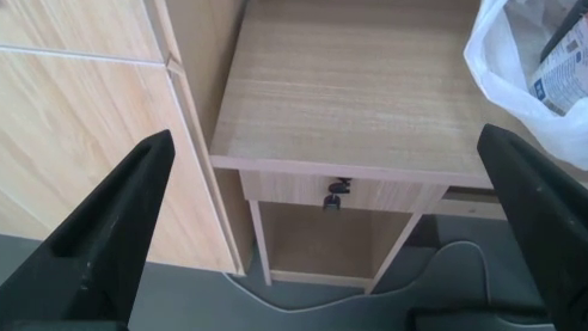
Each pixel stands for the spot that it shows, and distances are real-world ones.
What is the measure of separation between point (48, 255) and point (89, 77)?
0.439m

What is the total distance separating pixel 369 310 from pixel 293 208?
34.0cm

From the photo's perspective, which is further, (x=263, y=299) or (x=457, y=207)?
(x=263, y=299)

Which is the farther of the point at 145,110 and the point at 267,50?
the point at 267,50

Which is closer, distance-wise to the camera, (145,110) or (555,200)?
(555,200)

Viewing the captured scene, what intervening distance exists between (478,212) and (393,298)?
577 mm

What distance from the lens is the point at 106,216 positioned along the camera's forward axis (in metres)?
0.093

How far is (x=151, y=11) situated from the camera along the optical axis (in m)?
0.376

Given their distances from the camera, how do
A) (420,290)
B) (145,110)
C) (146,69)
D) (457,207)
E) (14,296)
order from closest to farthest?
(14,296), (146,69), (145,110), (457,207), (420,290)

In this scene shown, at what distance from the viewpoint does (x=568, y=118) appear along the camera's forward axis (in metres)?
0.432

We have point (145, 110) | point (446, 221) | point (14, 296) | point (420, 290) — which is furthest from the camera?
point (446, 221)

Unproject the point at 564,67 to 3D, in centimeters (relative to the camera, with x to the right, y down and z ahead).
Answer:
(34.3, -12.4, 50.7)

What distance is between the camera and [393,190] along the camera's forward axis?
555 millimetres

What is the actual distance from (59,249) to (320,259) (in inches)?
38.52

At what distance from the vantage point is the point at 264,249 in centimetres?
85.0

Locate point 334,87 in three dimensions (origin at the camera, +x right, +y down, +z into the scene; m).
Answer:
(0.055, -0.108, 0.558)

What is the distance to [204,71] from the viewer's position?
1.712 feet

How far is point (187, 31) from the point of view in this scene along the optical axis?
0.442 m

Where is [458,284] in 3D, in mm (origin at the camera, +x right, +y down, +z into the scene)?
(454, 332, 1117)

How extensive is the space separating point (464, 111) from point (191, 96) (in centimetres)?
36.1

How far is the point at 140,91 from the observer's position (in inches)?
18.38

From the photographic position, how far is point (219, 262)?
97.1 cm

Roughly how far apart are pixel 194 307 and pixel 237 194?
0.456 metres
